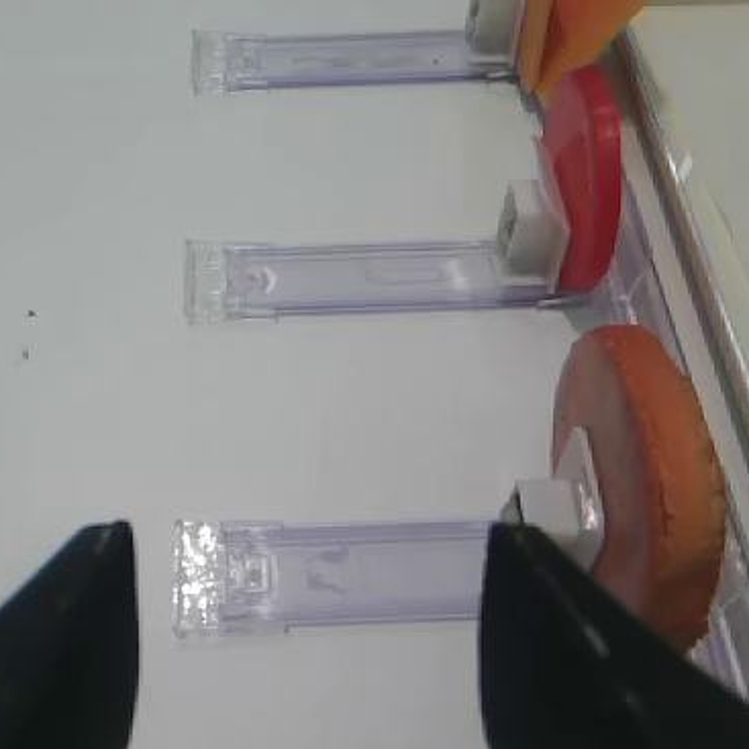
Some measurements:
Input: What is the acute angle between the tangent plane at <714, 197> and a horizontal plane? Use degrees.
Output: 1 deg
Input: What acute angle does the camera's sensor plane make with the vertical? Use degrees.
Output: 56 deg
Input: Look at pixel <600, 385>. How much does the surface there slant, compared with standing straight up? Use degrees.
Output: 3 deg
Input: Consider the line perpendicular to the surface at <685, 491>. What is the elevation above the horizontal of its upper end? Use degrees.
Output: 69 deg
